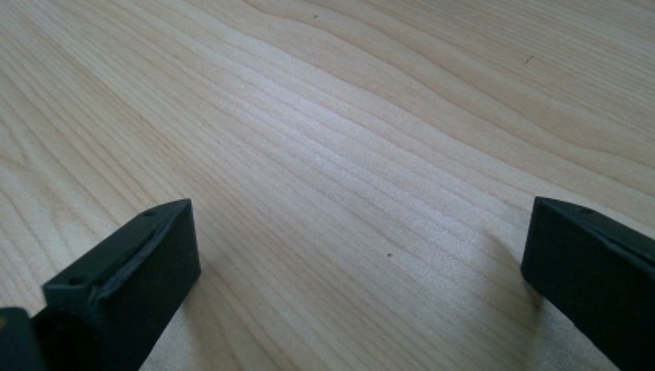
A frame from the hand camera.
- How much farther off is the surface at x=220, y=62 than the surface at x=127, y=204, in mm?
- About 29 mm.
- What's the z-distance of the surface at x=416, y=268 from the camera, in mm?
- About 97 mm.
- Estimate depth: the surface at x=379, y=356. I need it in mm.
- About 85 mm.
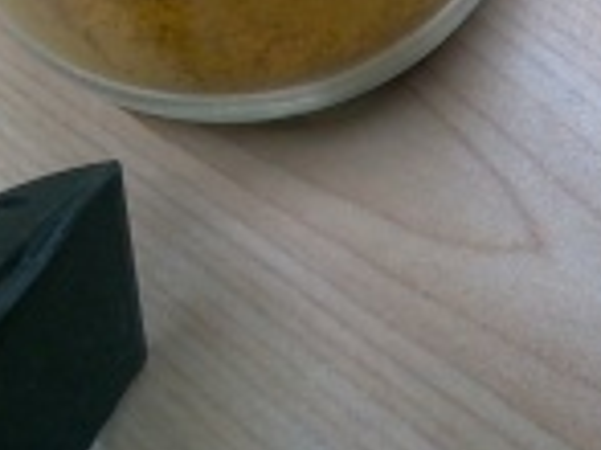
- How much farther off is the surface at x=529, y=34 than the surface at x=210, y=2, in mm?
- About 21 mm.
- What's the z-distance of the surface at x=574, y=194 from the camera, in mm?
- About 105 mm.
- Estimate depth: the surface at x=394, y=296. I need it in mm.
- About 105 mm.
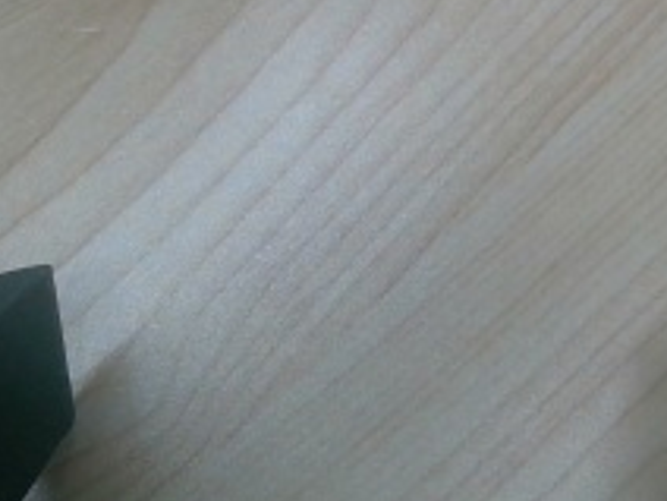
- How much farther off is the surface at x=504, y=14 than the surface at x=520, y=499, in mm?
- About 35 mm.
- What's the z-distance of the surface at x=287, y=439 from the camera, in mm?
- About 81 mm.
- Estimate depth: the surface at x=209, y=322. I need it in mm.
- About 87 mm.
